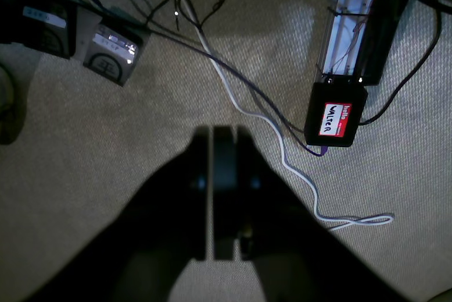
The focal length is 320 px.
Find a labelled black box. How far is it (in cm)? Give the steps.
Location: (335, 118)
Edges: (329, 145), (341, 81)
Size in pixels = sqrt((341 - 329)^2 + (145 - 81)^2) = 65 px
Real size: about 13.2 cm
Depth = focal length * real size / size in pixels = 320 * 13.2 / 65 = 65.0 cm
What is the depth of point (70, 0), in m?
0.604
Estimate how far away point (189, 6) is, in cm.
61.4
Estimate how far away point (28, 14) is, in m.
0.613
